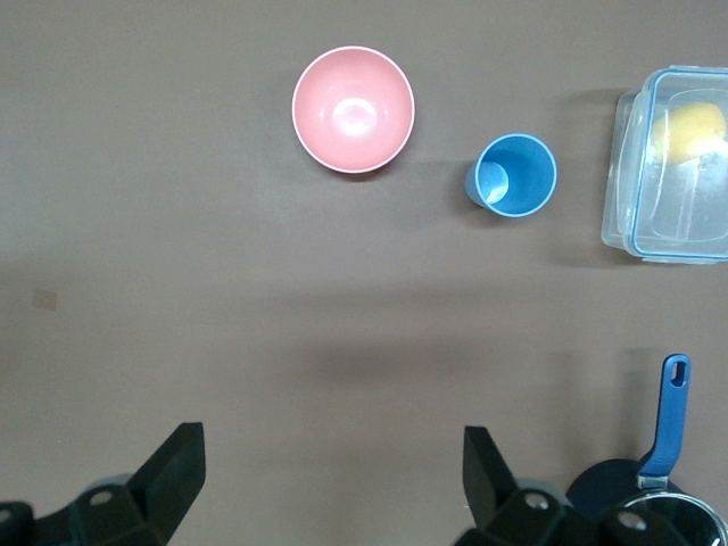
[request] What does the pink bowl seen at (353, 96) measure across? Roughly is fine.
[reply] 13 cm
